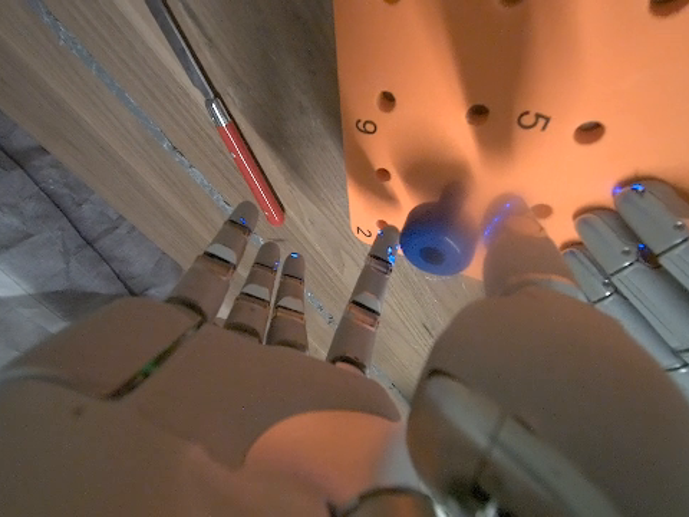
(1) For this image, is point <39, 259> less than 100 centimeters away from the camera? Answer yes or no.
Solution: Yes
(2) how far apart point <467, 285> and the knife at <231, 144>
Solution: 18.7 centimeters
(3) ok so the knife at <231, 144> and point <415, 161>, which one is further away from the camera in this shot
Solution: The knife at <231, 144>
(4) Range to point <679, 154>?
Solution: 12.0 centimeters
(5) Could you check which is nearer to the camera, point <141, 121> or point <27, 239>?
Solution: Point <141, 121>
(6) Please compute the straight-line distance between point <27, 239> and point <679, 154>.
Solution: 57.6 centimeters
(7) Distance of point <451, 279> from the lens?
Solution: 23.9 centimeters
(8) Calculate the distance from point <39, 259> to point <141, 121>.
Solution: 28.8 centimeters
